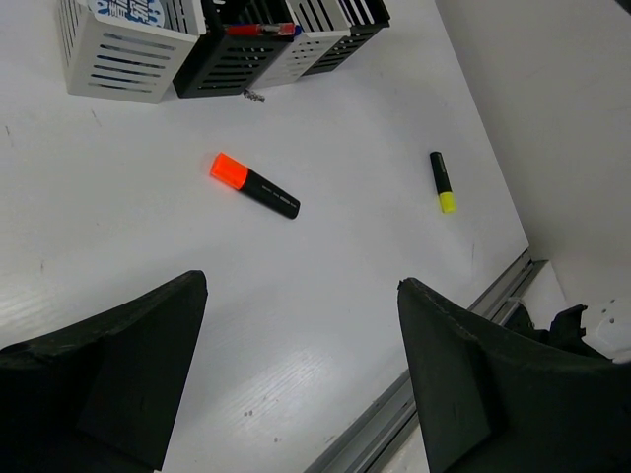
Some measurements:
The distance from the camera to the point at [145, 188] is 34.4 centimetres.
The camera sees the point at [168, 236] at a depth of 34.8 centimetres.
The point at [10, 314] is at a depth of 26.7 centimetres.
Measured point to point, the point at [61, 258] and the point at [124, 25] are 17.6 centimetres apart.
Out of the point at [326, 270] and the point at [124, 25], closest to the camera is the point at [124, 25].
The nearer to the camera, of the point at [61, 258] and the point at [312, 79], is the point at [61, 258].
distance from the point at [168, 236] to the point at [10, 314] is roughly 12.7 centimetres
